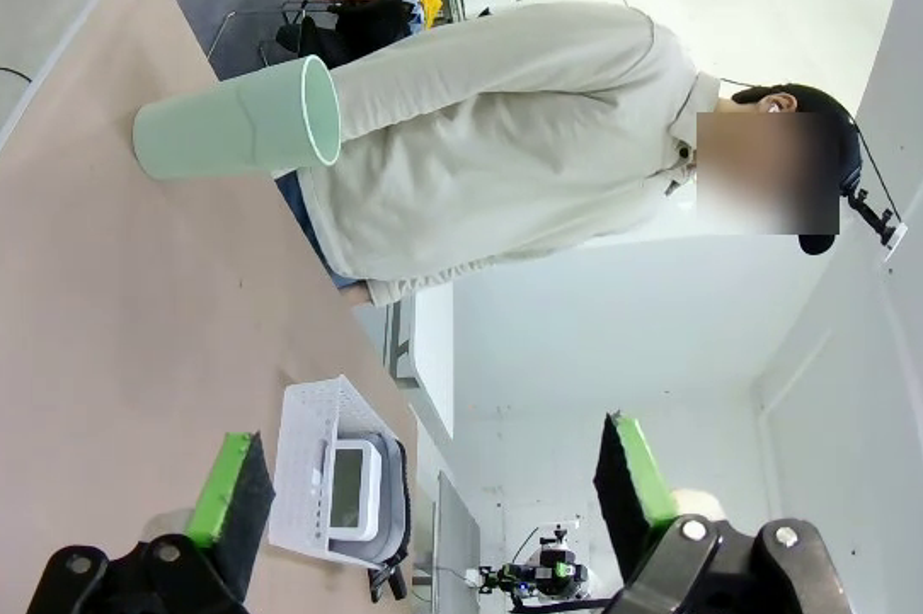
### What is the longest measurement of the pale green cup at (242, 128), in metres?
approximately 0.175 metres

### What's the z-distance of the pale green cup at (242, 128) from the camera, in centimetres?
approximately 44.6 centimetres

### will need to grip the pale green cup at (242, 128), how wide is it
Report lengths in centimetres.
approximately 7.4 centimetres

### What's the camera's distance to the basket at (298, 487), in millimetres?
approximately 655 millimetres

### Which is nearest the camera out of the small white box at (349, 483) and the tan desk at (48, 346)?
the tan desk

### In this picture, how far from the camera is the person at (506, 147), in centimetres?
approximately 86.8 centimetres

